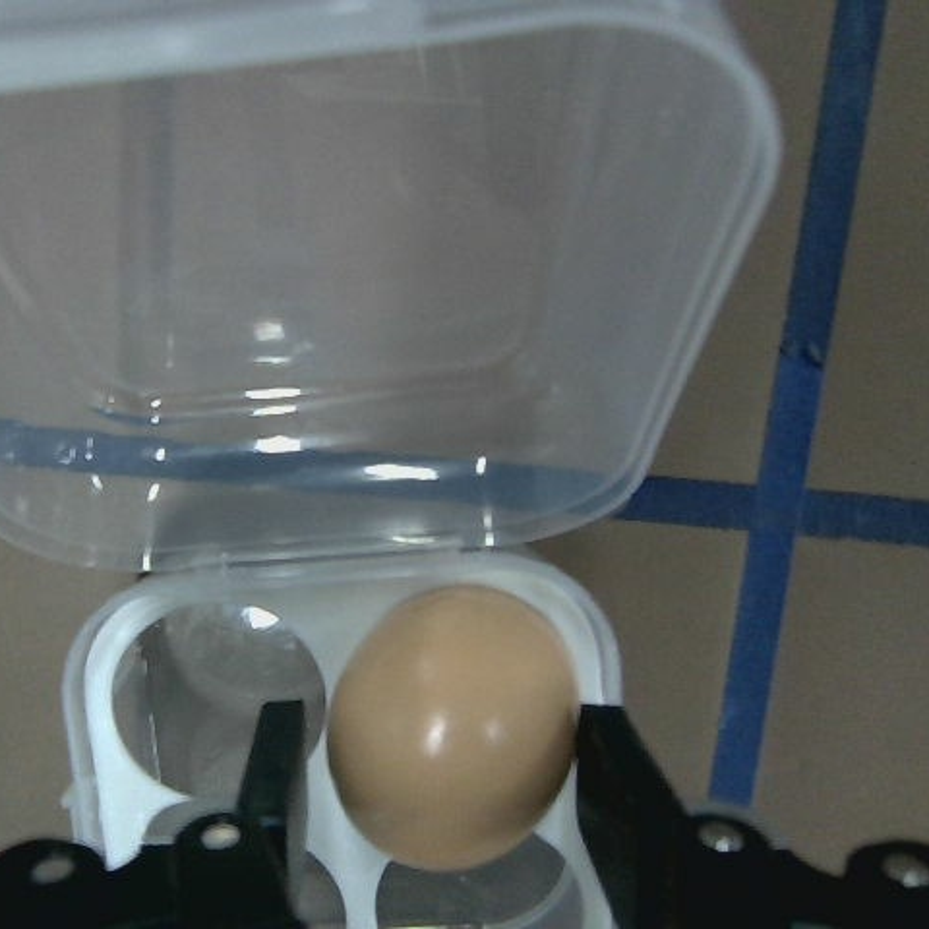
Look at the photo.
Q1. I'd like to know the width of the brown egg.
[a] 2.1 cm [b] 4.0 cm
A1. b

